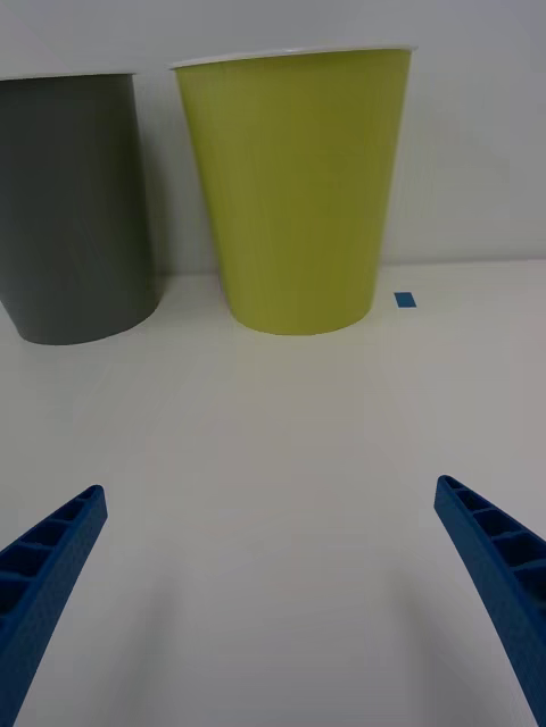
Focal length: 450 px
Tell me the distance from the viewpoint to point (x=403, y=341).
(a) 16.3 inches
(b) 8.0 inches
(c) 1.9 inches
(d) 4.0 inches
a
Tell me the distance from the viewpoint to point (x=395, y=667).
(a) 4.9 inches
(b) 7.4 inches
b
Tell me the distance from the viewpoint to point (x=61, y=105).
(a) 4.6 inches
(b) 13.2 inches
(c) 7.8 inches
b
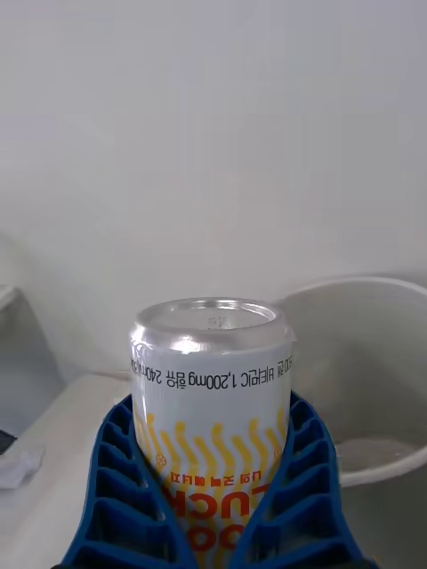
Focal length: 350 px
Tell me the distance from the viewpoint to point (x=128, y=284).
(a) 4.0 inches
(b) 20.8 inches
(c) 12.0 inches
(d) 6.9 inches
b
Tell me the distance from the viewpoint to point (x=366, y=253).
(a) 26.3 inches
(b) 12.4 inches
b
Tell me the distance from the viewpoint to point (x=180, y=183).
(a) 42.9 inches
(b) 14.9 inches
(c) 25.3 inches
b
